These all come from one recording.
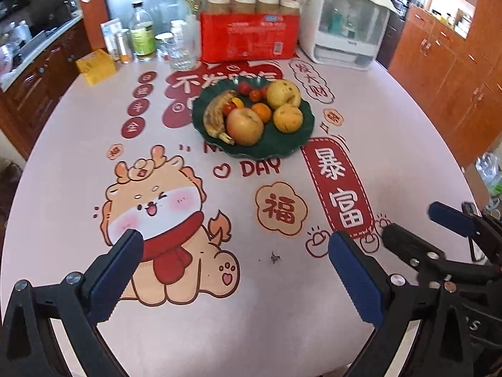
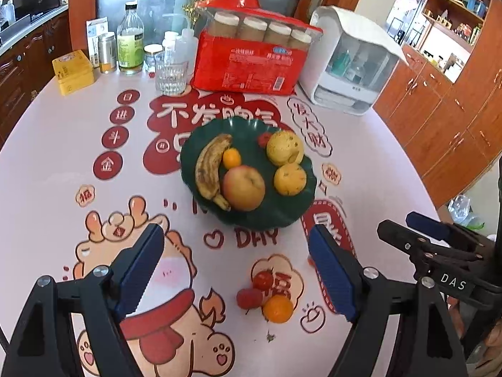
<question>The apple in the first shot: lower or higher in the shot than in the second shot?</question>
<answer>higher</answer>
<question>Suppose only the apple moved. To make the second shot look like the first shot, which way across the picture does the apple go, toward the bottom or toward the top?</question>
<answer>toward the top</answer>
